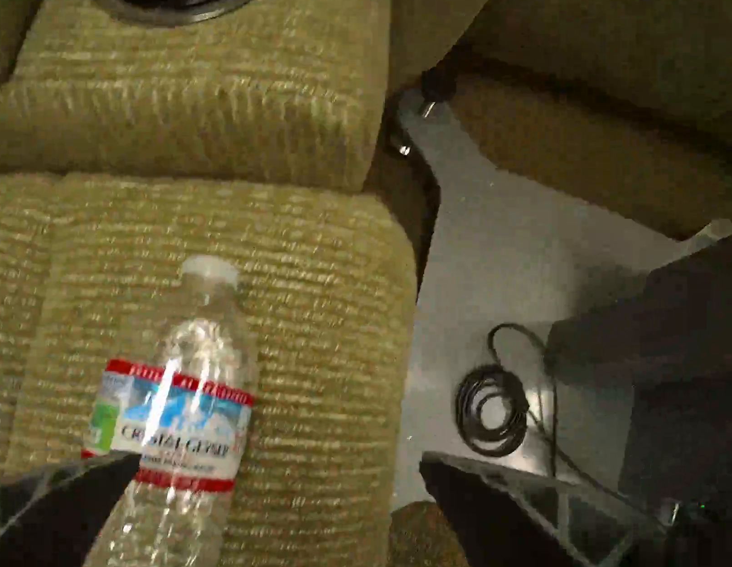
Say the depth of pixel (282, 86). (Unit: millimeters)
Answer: 207 mm from the camera.
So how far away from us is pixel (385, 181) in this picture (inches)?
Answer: 30.9 in.
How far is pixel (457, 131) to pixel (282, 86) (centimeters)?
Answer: Approximately 62.8 cm.
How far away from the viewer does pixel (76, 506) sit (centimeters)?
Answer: Maybe 7.4 cm.
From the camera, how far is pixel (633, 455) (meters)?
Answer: Approximately 0.663 m.
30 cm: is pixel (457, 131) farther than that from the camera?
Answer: yep
